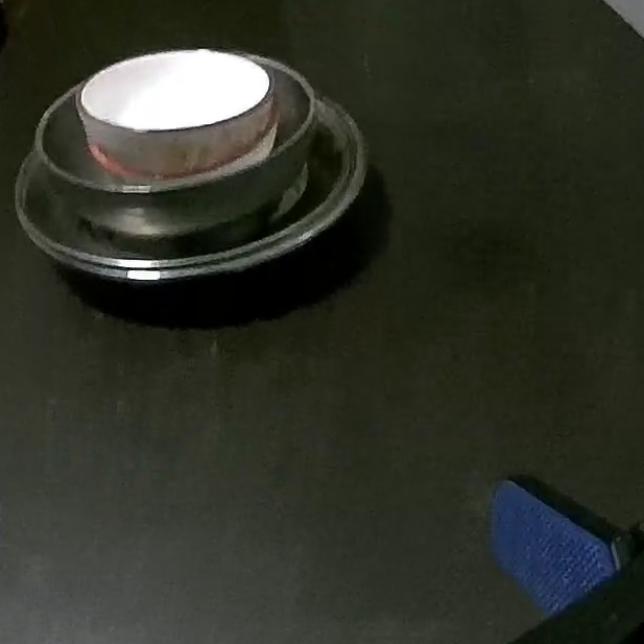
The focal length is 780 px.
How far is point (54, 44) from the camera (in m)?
0.559
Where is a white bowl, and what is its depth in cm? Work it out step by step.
Location: (180, 113)
Edges: (84, 125), (272, 101)
Size in the image = sqrt((272 - 84)**2 + (125 - 101)**2) = 190 px
Real size ~ 8.0 cm
Depth = focal length * real size / size in the image = 780 * 8.0 / 190 = 32.8 cm
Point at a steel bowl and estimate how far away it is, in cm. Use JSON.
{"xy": [185, 207], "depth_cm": 31.3}
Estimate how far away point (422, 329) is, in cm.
31.2
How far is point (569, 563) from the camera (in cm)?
10.2
